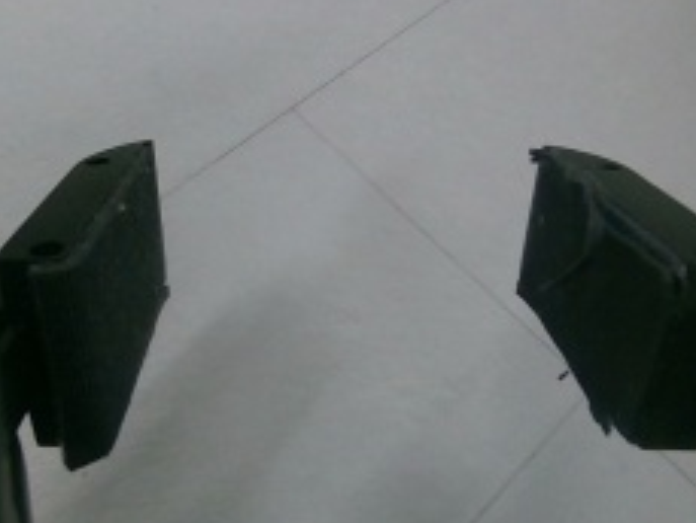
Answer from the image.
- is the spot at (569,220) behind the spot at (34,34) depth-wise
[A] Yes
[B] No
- [B]
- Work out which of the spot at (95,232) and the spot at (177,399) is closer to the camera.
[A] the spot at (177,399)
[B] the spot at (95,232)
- [B]
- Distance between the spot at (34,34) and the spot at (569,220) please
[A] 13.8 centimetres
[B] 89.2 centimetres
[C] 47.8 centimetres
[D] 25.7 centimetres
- [A]
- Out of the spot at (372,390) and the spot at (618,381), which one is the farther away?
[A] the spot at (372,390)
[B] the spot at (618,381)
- [A]
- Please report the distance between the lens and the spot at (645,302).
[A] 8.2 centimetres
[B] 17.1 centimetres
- [A]
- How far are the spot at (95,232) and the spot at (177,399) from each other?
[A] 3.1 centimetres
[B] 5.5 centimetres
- [B]
